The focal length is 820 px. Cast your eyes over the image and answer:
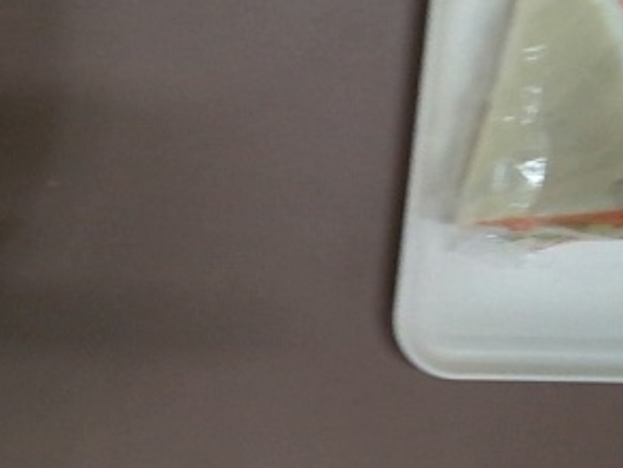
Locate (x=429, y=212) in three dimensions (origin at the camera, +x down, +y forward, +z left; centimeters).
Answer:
(-0.9, 38.2, -5.3)

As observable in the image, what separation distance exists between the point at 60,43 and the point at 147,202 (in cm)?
7.8

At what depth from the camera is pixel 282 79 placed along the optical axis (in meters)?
0.358

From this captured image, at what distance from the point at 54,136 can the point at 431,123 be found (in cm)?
16.6

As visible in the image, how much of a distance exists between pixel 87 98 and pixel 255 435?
0.602 feet

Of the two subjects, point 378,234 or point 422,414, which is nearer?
point 378,234

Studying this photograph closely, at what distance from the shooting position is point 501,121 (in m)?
0.371

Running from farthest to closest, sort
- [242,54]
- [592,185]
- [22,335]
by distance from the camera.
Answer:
[22,335] > [242,54] > [592,185]

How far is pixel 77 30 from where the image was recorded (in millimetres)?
341

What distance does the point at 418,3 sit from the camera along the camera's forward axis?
35.5cm

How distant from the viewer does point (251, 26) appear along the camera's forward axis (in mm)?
350

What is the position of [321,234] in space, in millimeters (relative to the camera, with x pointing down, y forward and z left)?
(0, 381, -4)

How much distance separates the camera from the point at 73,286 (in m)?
0.375

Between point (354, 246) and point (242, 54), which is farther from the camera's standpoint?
point (354, 246)

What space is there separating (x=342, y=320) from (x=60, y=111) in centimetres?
16.2

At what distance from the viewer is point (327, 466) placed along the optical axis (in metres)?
0.420

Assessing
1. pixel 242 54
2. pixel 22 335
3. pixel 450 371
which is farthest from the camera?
pixel 450 371

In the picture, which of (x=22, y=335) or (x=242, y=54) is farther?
(x=22, y=335)

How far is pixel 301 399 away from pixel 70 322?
119 mm

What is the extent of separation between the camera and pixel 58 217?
0.364 metres

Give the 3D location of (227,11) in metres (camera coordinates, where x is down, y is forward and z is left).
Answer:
(-0.093, 0.347, 0.036)

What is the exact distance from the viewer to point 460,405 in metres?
0.417

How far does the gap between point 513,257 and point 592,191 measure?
0.072 m
